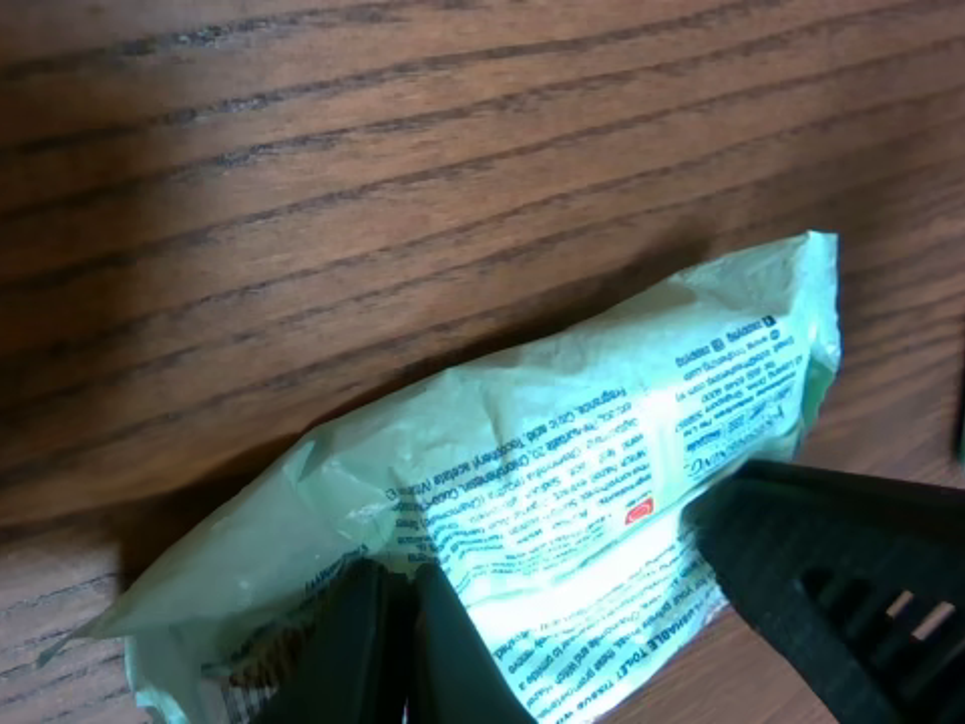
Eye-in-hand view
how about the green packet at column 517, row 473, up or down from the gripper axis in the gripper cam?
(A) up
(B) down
A

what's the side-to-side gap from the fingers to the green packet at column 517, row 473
0.7 in right

